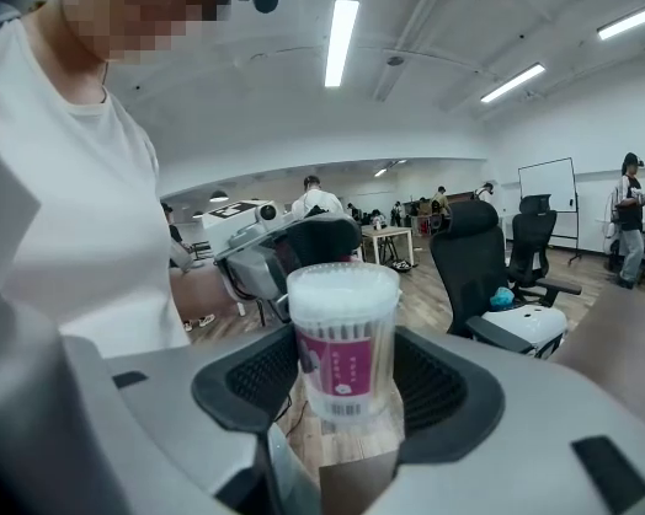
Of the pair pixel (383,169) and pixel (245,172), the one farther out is pixel (383,169).
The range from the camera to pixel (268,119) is 2.96 m.
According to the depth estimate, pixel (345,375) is 0.07 m from the camera.
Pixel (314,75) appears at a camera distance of 2.35 m.
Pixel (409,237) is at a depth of 3.33 m.
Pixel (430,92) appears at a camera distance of 2.55 m.
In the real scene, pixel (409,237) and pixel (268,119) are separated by 3.56 m, point to point.
